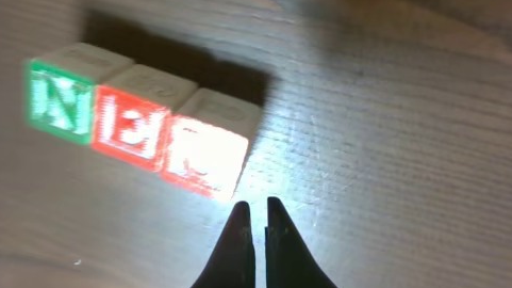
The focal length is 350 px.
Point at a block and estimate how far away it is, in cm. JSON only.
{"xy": [67, 70], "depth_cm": 13.0}
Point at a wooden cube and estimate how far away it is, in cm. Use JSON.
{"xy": [214, 125], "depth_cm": 12.4}
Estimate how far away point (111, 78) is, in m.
0.136
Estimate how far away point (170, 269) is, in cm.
19.8
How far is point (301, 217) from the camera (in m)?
0.165
